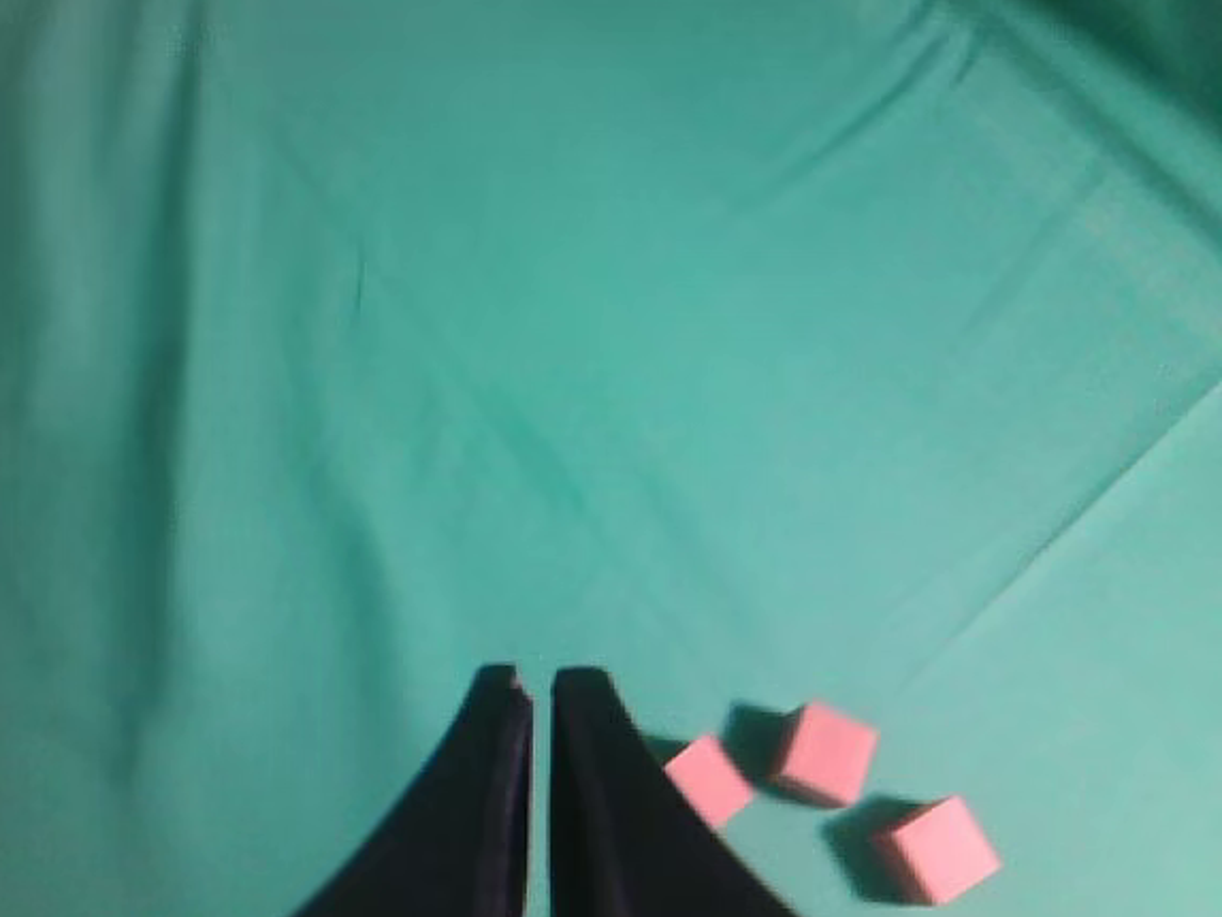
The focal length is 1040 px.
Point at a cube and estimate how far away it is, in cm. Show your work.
Location: (826, 760)
Edge pixels: (810, 798), (843, 715)
Span in the image = sqrt((843 - 810)^2 + (798 - 715)^2) = 89 px
Real span ≈ 3.7 cm
Distance = focal length * real span / span in the image = 1040 * 3.7 / 89 = 43.2 cm
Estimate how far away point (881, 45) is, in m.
0.656
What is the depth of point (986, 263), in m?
0.588
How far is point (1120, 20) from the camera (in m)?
0.630
